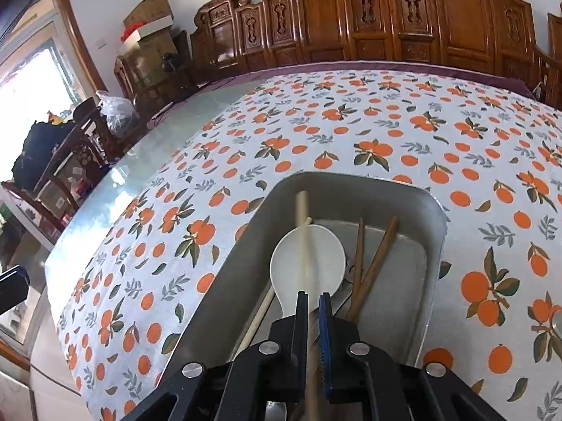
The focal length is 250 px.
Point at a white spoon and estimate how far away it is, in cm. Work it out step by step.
Location: (326, 250)
Edges: (271, 281), (345, 255)
Apparent size = √((345 - 271)² + (281 - 255)²) = 78 px
True size ≈ 5.6 cm
Distance = focal length · true size / apparent size = 250 · 5.6 / 78 = 17.9 cm
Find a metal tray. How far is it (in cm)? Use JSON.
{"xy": [396, 310], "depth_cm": 15.9}
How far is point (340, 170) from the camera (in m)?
0.260
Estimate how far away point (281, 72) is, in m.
1.015
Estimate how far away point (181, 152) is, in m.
0.407
